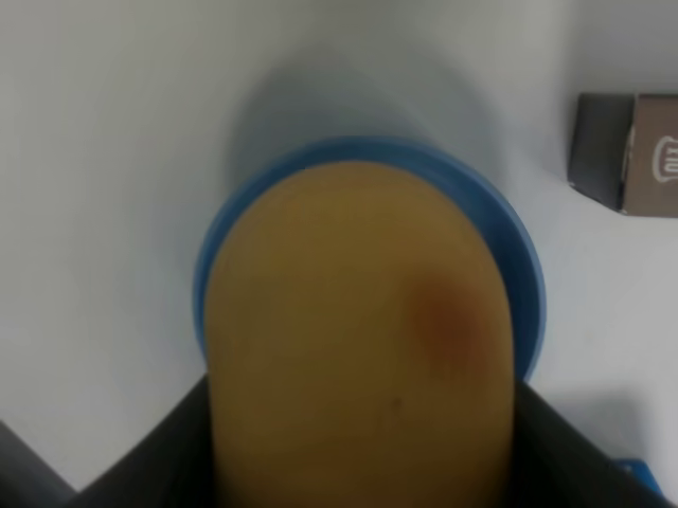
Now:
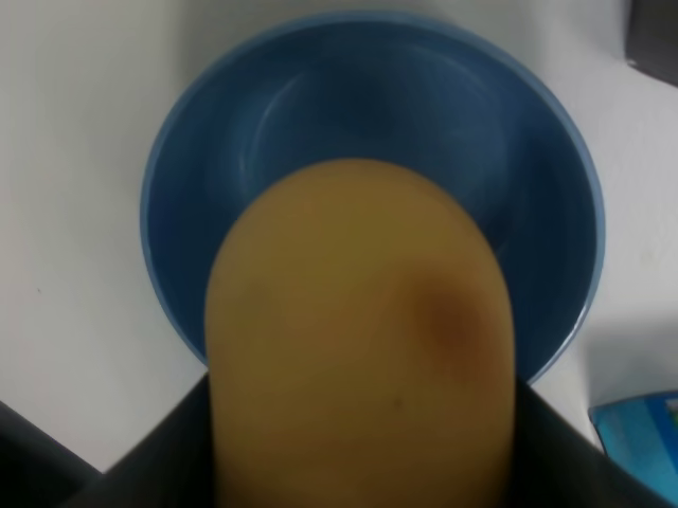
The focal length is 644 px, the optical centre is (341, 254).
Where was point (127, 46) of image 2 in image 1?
[182, 147]
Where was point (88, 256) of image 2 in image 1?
[122, 315]
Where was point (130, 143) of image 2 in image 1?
[173, 222]
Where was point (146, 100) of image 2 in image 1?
[191, 189]
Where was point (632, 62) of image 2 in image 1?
[572, 184]
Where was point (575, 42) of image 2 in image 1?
[529, 167]
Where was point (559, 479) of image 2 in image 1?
on the gripper
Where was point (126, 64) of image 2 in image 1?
[179, 160]
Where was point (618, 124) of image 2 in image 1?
[563, 231]
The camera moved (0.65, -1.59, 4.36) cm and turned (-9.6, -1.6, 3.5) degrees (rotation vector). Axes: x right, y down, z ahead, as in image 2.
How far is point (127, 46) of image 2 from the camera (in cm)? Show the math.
In image 1: (182, 147)
Lens distortion: small
Corrected for the turn = (182, 147) rotated by (9.6, 1.6, -3.5) degrees = (185, 43)
Parallax in x = 185 - 127 = 58 px
Pixels from centre = 185 - 341 = -156 px
Depth = (focal length * move right - pixels from centre * move ahead) / parallax = (644 * 0.65 - (-156) * 4.36) / 58 = (418.6 - (-680.16)) / 58 = 1098.76 / 58 = 18.9 cm
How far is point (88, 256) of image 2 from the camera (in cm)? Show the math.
In image 1: (122, 315)
Lens distortion: small
Corrected for the turn = (122, 315) rotated by (9.6, 1.6, -3.5) degrees = (143, 219)
Parallax in x = 143 - 88 = 55 px
Pixels from centre = 143 - 341 = -198 px
Depth = (focal length * move right - pixels from centre * move ahead) / parallax = (644 * 0.65 - (-198) * 4.36) / 55 = (418.6 - (-863.28)) / 55 = 1281.88 / 55 = 23.3 cm
